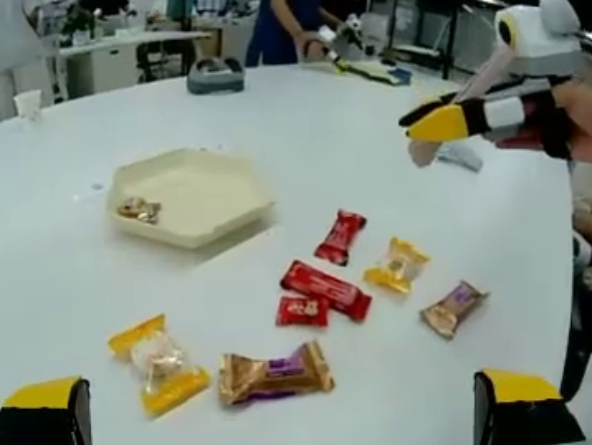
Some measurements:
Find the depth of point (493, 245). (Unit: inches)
16.7 inches
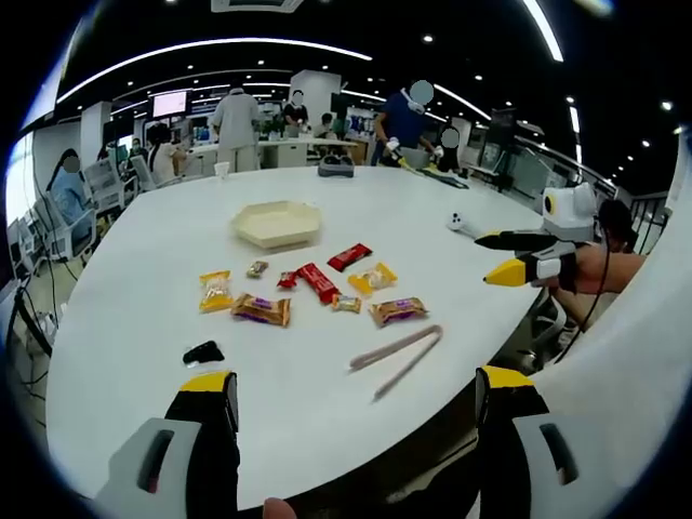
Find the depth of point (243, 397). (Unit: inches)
7.6 inches
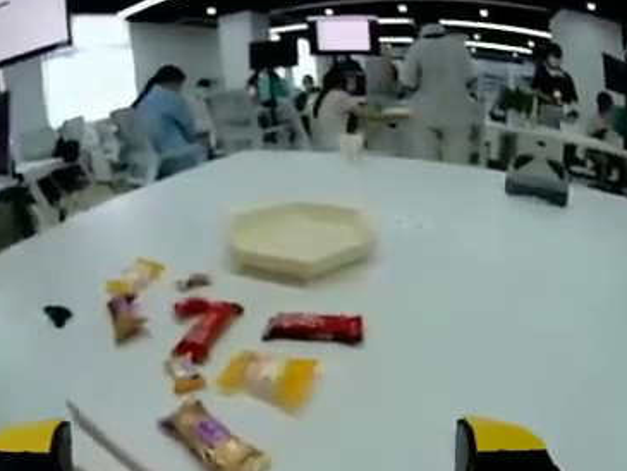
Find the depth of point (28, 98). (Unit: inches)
133.9 inches
